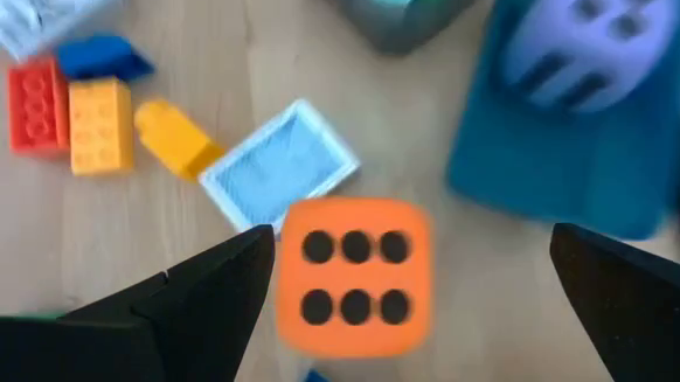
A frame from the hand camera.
**Based on the wrist camera, what up or down move of the end effector aligns it with the orange spotted die near (354, 259)?**
The up/down offset of the orange spotted die near (354, 259) from the tool axis, in the end effector's frame, is 2.0 inches down.

**Identify whether the orange spotted die near (354, 259) is left or right of the gripper in the image.**
With respect to the fingers, the orange spotted die near (354, 259) is located on the left.

**In gripper-forward terms, how far away is the orange spotted die near (354, 259) from the tips?**
The along-axis distance from the fingertips to the orange spotted die near (354, 259) works out to 2.7 inches.

